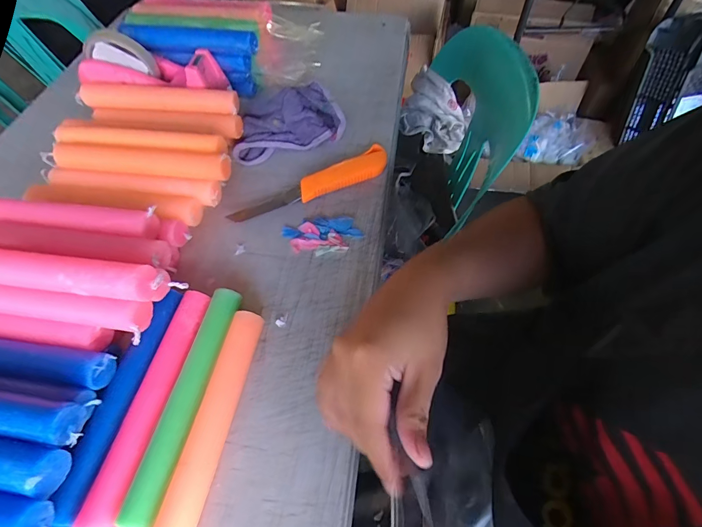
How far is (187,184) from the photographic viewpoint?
1.303 ft

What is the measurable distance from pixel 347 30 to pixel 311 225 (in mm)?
447

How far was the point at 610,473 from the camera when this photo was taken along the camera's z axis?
222mm

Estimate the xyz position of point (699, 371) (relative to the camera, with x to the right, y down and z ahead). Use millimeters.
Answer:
(165, 51, 173)

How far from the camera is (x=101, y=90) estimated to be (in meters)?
0.465

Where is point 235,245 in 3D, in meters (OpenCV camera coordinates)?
(-0.129, -0.021, 0.409)

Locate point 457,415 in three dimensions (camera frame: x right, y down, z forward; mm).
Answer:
(111, 160, 382)

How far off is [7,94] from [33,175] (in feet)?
3.885

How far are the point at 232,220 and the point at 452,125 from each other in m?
0.507

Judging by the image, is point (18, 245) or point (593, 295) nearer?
point (593, 295)

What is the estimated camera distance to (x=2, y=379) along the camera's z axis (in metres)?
0.293

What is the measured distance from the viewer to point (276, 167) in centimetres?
48.0

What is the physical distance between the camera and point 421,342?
0.745ft

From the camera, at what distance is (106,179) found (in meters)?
0.405

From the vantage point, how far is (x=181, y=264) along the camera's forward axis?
397 mm

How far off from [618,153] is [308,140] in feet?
1.123

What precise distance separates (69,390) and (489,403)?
37.4 cm

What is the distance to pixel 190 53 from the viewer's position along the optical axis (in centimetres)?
47.9

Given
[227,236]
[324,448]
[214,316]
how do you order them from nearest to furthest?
1. [324,448]
2. [214,316]
3. [227,236]

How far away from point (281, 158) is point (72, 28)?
80.8 centimetres

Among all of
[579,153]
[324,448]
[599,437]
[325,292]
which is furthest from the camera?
[579,153]

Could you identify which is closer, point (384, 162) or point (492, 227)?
point (492, 227)

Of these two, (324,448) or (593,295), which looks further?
(324,448)
